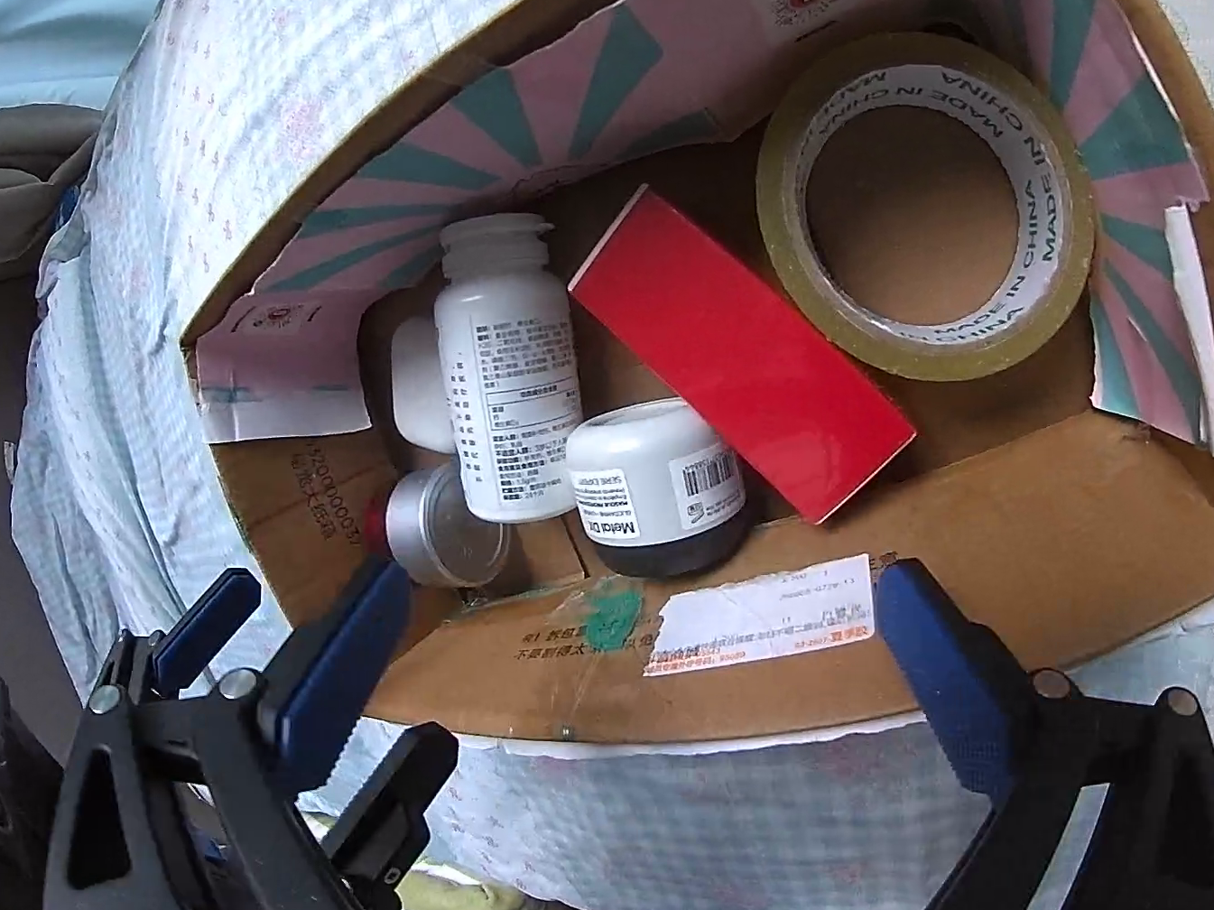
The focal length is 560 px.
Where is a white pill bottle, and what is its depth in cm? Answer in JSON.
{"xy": [508, 377], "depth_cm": 17.0}
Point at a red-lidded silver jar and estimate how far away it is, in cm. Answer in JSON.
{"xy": [440, 535], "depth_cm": 19.3}
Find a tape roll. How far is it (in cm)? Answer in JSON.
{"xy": [928, 206], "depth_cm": 14.4}
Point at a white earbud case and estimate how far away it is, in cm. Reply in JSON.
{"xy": [422, 382], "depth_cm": 21.2}
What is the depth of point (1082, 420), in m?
0.131
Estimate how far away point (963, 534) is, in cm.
12.4
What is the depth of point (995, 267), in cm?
14.1
